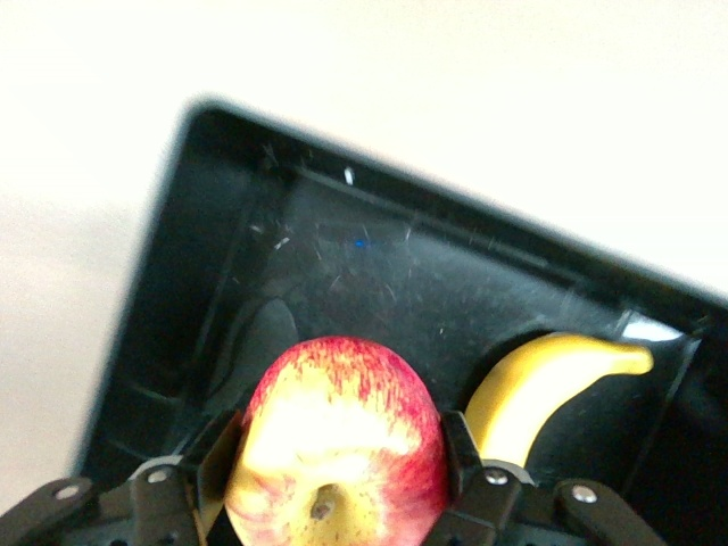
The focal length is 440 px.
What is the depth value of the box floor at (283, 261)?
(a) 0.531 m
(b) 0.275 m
(b)
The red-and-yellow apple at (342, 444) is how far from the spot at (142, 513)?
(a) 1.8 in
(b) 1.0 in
(a)
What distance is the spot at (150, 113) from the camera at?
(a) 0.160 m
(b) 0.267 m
(b)
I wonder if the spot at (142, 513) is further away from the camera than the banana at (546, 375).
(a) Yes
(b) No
(b)
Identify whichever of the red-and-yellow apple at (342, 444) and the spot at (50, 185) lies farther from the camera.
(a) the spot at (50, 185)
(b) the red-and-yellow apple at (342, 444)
(a)
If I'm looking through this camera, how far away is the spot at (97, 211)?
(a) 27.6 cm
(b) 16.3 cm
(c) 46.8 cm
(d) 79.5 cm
(a)
